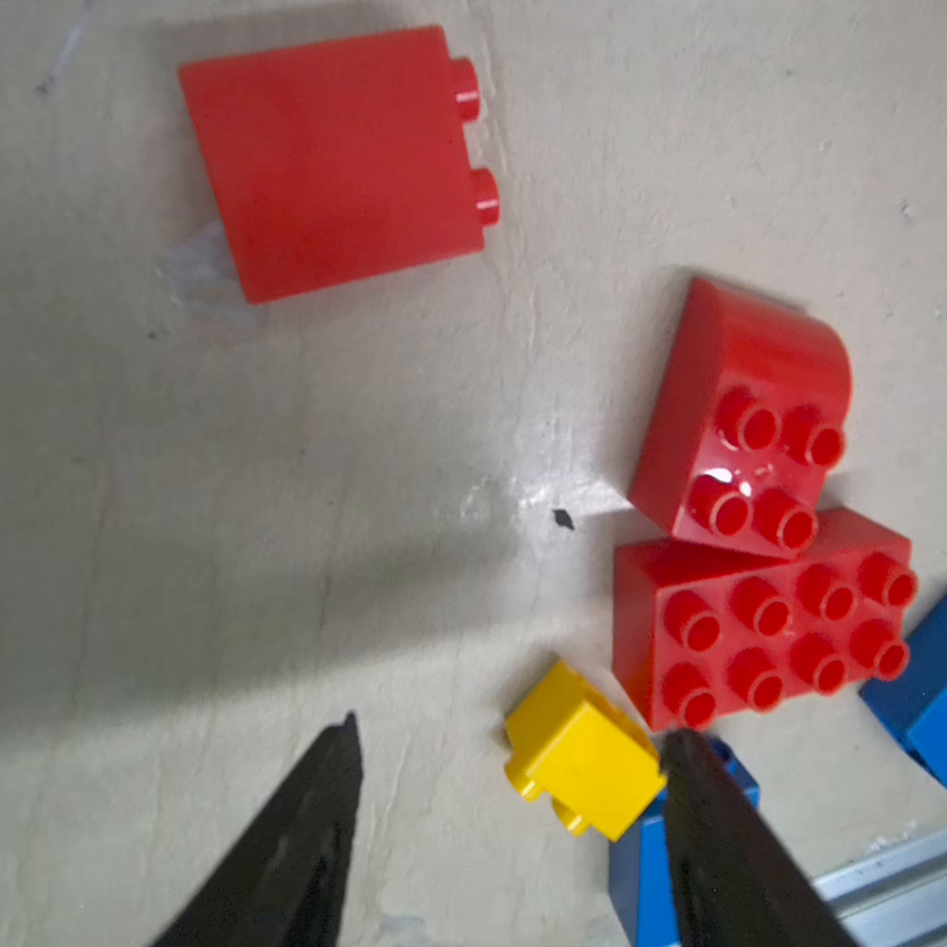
Q: If the wrist rolled 180 degrees so the camera is upside down, would the red lego located at x=352, y=192 show up to the right or left of the small yellow brick located at x=583, y=751?
A: right
Q: If a tool sweeps the red lego located at x=352, y=192 leftward in the camera image, does the red lego located at x=352, y=192 get closer to the small yellow brick located at x=583, y=751?
A: no
Q: If this picture were rotated 90 degrees counterclockwise, which of the small yellow brick located at x=583, y=751 or the red lego located at x=352, y=192 would be further left?
A: the red lego
Q: Cropping in from just one edge, from which edge, top or bottom, would the red lego located at x=352, y=192 survive longer than the small yellow brick located at x=583, y=751?
A: bottom
